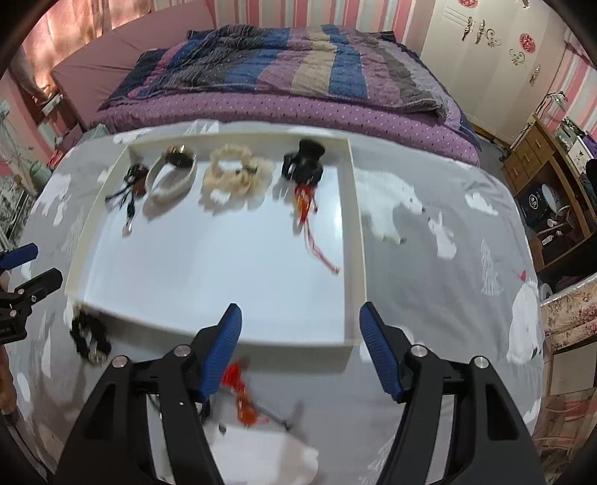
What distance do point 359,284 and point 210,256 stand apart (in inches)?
5.85

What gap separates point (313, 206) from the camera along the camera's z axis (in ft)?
0.84

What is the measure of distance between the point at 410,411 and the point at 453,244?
0.26m

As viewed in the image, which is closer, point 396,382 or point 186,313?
point 396,382

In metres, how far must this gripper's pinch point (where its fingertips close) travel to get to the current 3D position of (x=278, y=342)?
0.08

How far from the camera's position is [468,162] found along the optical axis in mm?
784

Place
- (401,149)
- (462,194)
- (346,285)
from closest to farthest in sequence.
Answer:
(346,285), (462,194), (401,149)

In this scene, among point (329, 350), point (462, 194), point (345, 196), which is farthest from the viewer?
point (462, 194)

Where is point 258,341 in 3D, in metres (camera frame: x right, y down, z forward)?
(-0.035, 0.084, 0.186)

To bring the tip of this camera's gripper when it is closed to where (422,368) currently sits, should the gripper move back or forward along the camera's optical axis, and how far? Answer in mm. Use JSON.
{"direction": "back", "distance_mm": 66}

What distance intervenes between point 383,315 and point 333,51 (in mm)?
1539

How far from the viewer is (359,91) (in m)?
0.78

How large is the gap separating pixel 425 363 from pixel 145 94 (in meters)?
1.49

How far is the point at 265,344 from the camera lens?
0.19m

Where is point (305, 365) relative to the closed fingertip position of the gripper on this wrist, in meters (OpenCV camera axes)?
(0.004, 0.071, 0.056)

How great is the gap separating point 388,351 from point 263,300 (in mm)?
148

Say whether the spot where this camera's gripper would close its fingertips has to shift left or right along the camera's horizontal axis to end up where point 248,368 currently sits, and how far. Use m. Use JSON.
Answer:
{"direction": "left", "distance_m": 0.046}

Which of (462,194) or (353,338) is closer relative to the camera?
(353,338)

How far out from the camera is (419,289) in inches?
8.62

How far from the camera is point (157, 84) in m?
0.87

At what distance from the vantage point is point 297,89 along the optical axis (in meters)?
0.81

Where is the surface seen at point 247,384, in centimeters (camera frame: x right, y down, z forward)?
(-4.6, 12.5, 17.4)

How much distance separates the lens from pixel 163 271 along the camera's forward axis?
21.3cm

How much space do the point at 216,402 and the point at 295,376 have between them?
7.8 centimetres

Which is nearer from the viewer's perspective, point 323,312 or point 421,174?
point 323,312

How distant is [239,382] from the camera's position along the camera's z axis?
168 mm

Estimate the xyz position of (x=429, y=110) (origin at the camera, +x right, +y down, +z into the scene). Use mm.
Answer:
(561, -581, 749)
